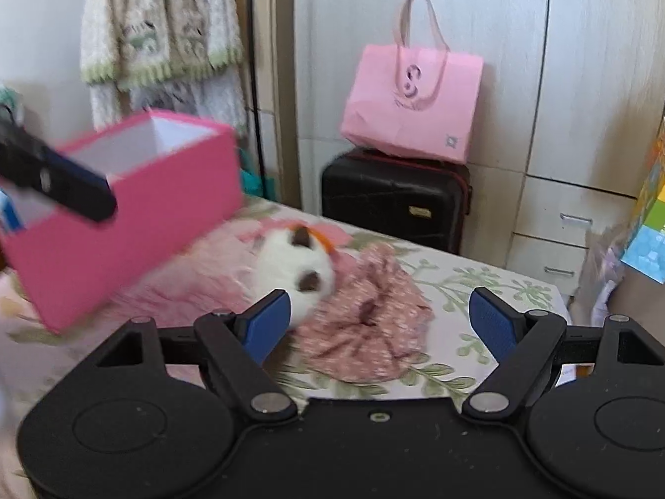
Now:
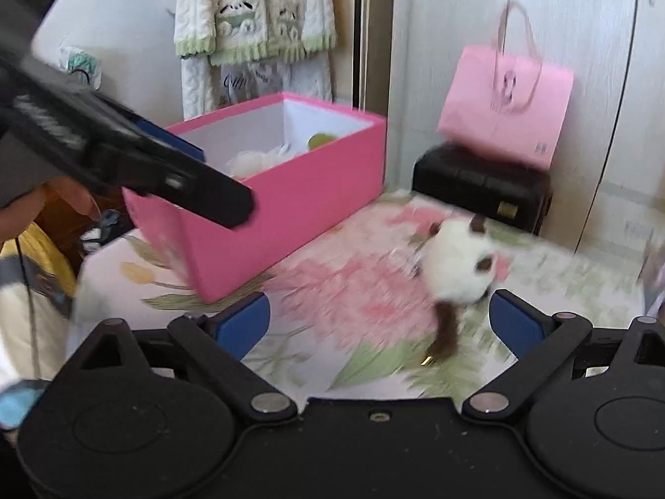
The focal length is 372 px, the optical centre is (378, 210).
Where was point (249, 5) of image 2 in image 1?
[151, 25]
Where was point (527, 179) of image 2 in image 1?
[440, 177]
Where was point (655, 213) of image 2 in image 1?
[591, 199]
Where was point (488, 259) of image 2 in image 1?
[313, 275]
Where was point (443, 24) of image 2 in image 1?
[345, 23]
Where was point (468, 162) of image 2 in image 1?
[375, 166]
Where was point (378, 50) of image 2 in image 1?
[287, 59]
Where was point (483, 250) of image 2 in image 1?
[304, 265]
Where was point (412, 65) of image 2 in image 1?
[317, 70]
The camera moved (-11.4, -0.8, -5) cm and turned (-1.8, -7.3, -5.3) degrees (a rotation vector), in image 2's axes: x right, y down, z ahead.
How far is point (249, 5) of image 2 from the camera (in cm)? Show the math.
Match in image 1: (151, 25)
Lens distortion: too large to triangulate
Depth ~ 94.1 cm
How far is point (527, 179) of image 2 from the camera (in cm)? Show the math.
Match in image 1: (440, 177)
Lens distortion: too large to triangulate
Depth ~ 87.4 cm
